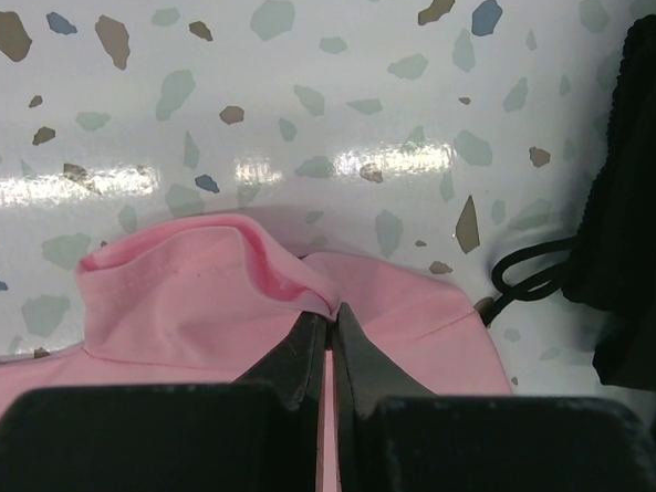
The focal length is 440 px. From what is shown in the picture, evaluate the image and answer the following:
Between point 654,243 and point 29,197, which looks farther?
point 29,197

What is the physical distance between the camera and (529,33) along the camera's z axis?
0.19m

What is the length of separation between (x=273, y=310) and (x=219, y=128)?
0.274ft

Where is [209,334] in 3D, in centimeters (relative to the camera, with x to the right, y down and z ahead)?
(-5.5, 4.1, 20.2)

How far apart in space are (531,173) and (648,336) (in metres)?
0.09

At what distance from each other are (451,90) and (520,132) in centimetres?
3.8

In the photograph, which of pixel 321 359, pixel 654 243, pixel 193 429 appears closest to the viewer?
pixel 193 429

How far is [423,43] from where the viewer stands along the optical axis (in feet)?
0.62

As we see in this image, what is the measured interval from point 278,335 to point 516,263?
11.9 centimetres

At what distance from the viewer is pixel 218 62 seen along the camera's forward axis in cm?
18.6

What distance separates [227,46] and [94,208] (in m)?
0.09

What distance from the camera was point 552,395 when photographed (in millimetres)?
33

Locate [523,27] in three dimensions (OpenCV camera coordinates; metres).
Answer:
(0.087, -0.097, 0.192)

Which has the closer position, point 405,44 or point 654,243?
point 654,243

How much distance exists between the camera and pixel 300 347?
0.332 ft

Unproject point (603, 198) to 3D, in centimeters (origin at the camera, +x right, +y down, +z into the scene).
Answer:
(11.9, -2.0, 18.5)

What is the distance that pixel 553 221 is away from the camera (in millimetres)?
209

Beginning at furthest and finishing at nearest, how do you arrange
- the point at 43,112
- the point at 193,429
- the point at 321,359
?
the point at 43,112, the point at 321,359, the point at 193,429

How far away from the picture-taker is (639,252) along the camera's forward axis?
173 millimetres

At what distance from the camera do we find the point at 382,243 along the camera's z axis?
205mm

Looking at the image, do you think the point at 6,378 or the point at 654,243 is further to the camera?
the point at 6,378

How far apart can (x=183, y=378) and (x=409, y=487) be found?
200 mm

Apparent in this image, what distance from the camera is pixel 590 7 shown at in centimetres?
19.3
